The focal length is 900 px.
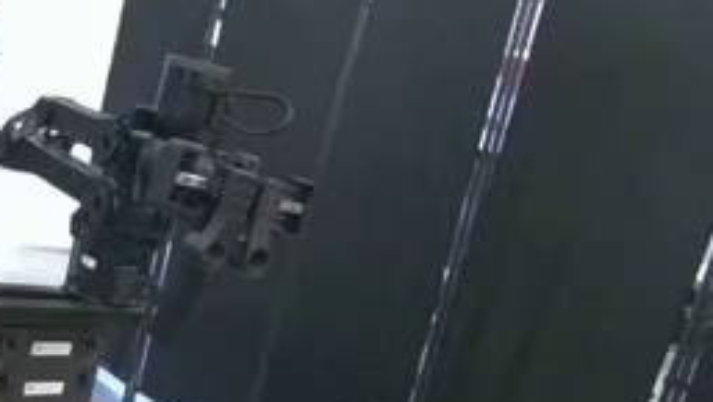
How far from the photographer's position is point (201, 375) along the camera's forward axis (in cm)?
261.9

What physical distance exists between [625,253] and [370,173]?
2.097 ft

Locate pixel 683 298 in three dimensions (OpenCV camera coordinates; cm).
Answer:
(56.8, 17.9, 171.4)

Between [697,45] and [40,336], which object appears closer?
[40,336]

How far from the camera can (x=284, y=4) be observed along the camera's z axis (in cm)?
240.5

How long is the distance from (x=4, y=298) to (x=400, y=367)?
1.38 m

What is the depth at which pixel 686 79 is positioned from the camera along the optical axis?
1.75 metres

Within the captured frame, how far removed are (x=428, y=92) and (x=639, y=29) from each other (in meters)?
0.46

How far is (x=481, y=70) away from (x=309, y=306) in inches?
28.30

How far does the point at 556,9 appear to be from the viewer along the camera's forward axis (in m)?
1.92

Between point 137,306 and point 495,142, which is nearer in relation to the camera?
point 137,306

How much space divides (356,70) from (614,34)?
0.63m

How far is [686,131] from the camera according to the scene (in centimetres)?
173.9

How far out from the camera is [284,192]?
32.54 inches

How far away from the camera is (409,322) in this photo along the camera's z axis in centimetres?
209.9

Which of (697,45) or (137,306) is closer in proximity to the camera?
(137,306)

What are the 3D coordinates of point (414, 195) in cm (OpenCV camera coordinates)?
(12.2, -0.7, 211.5)

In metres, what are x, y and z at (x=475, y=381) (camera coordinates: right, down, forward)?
(0.247, 0.388, 1.965)

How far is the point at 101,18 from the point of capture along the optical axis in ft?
11.89

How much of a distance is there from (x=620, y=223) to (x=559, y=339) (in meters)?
0.25

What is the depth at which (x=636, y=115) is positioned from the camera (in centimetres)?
179.9

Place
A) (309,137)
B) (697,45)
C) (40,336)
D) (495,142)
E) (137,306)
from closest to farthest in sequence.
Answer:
(40,336) → (137,306) → (697,45) → (495,142) → (309,137)

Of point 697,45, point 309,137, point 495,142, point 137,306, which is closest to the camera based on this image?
point 137,306
